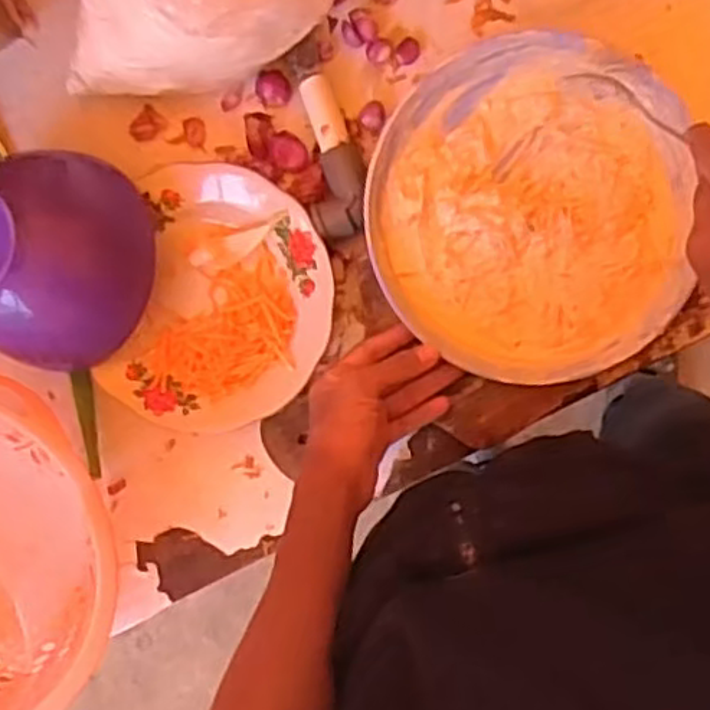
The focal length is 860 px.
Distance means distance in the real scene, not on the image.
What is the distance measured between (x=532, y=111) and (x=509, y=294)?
12.4cm

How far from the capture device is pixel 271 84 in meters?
0.631

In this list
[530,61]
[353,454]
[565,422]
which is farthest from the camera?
[565,422]

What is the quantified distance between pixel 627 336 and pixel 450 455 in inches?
5.99

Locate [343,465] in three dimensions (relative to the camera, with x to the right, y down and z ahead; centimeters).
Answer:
(-0.6, 6.8, 51.9)

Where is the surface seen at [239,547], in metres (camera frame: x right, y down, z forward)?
(-0.085, 0.144, 0.639)

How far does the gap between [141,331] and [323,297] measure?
13.6 centimetres

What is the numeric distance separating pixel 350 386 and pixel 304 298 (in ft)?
0.304

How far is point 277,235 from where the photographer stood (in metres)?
0.615

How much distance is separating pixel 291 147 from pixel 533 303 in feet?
0.657

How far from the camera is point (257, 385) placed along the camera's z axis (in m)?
0.619

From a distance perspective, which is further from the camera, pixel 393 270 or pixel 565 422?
pixel 565 422

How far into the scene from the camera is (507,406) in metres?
0.603

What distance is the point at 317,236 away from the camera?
603 millimetres

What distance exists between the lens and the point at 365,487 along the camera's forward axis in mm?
542

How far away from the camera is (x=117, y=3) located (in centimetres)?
57.0

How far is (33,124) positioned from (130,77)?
0.097 m

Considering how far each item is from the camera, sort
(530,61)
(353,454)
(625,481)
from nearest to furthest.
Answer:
1. (625,481)
2. (353,454)
3. (530,61)

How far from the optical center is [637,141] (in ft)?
1.913

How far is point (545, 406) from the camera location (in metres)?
0.603

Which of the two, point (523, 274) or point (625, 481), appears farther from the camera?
point (523, 274)

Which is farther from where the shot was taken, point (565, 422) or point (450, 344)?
point (565, 422)

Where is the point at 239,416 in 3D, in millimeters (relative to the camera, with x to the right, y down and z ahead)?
(-81, 45, 621)
